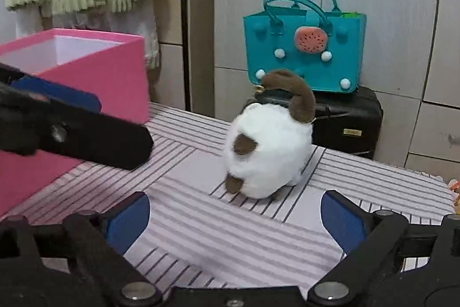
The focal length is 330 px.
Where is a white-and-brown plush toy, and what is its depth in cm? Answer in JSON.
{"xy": [269, 154], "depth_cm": 24.6}
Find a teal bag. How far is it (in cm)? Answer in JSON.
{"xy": [303, 49], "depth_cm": 77.6}
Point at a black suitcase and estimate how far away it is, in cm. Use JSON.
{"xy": [349, 122], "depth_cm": 78.4}
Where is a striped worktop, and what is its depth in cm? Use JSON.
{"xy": [195, 240], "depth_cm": 23.6}
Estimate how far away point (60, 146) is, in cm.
8.9
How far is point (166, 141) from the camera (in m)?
0.37
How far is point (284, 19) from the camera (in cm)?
78.1
